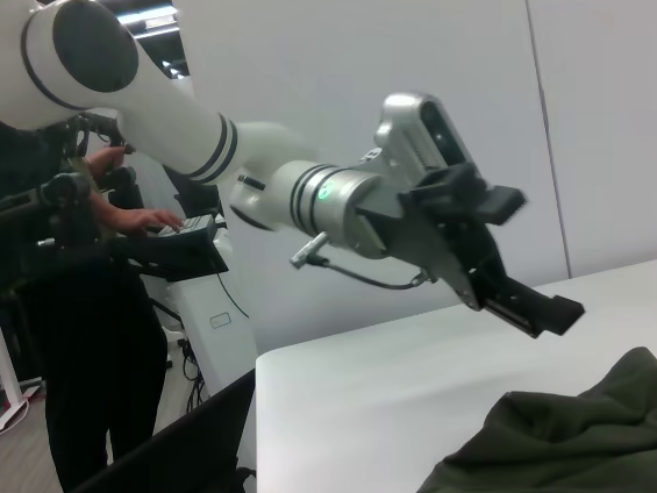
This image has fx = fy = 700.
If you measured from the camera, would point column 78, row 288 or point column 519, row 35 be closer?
point column 519, row 35
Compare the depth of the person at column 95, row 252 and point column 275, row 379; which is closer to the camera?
point column 275, row 379
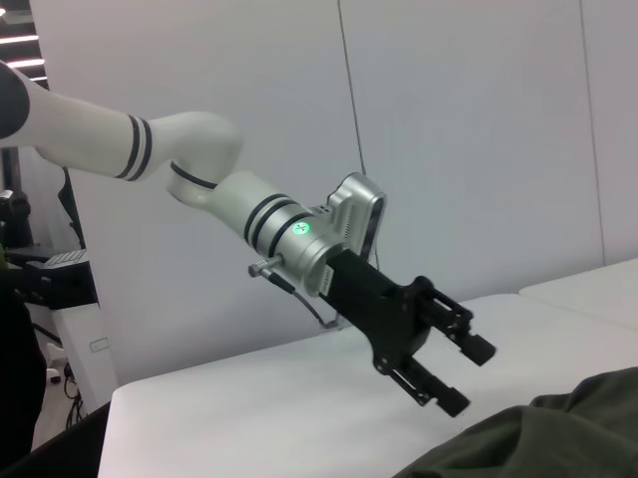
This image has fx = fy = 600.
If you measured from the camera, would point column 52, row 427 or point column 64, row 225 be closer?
point column 52, row 427
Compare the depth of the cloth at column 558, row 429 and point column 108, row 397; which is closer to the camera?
cloth at column 558, row 429
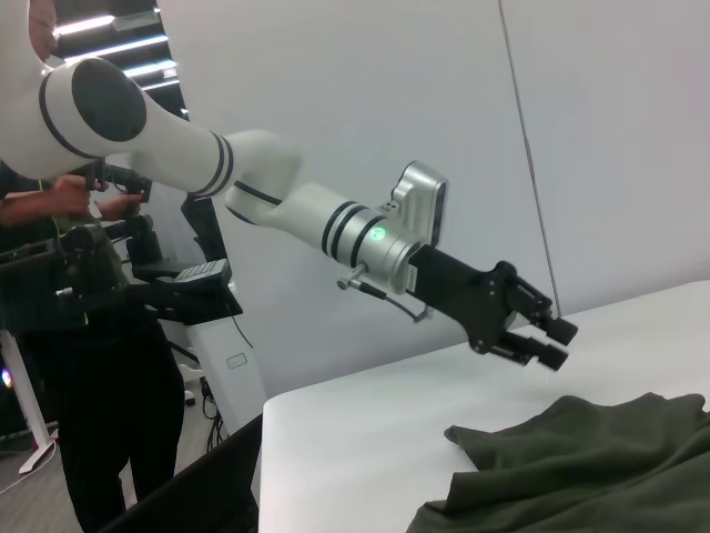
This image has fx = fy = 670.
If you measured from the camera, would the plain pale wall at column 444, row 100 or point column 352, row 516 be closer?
point column 352, row 516
